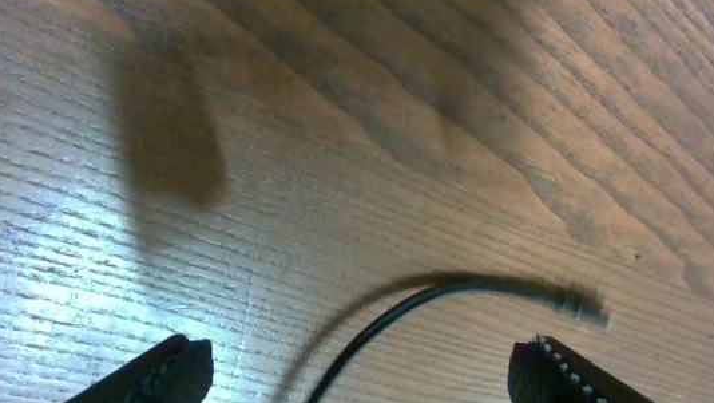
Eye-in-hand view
(1) Find the depth of the point at (253, 288). Reply in plain English.
Solution: The point at (253, 288) is at a depth of 136 mm.
(2) Find the depth of the point at (179, 97). Reply in plain English.
Solution: The point at (179, 97) is at a depth of 117 mm.
(3) Find the depth of the point at (190, 30). Reply in plain English.
Solution: The point at (190, 30) is at a depth of 113 mm.
(4) Find the depth of the point at (427, 208). Reply in plain English.
Solution: The point at (427, 208) is at a depth of 149 mm.
